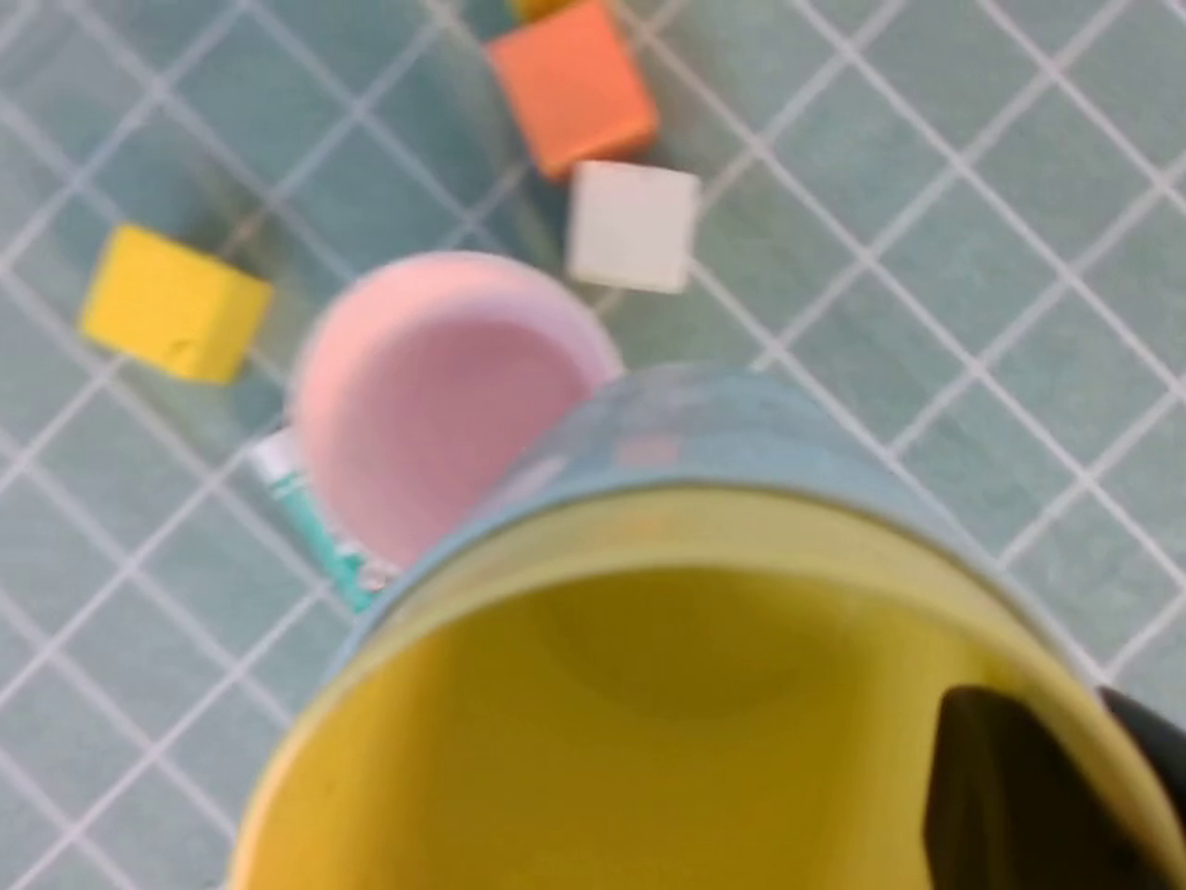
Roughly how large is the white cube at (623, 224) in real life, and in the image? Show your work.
Actual size ~ 3.8 cm
Opposite edges: (570, 218), (693, 234)
Size in the image = sqrt((693 - 570)**2 + (234 - 218)**2) = 124 px
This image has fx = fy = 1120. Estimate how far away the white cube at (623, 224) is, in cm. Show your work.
Distance = focal length * actual size / size in the image = 1120 * 3.8 / 124 = 34.3 cm
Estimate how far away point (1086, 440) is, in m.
0.371
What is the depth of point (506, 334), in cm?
33.8
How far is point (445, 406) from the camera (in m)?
0.339
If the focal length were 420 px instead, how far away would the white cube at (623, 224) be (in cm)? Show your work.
Distance = focal length * actual size / size in the image = 420 * 3.8 / 124 = 12.9 cm
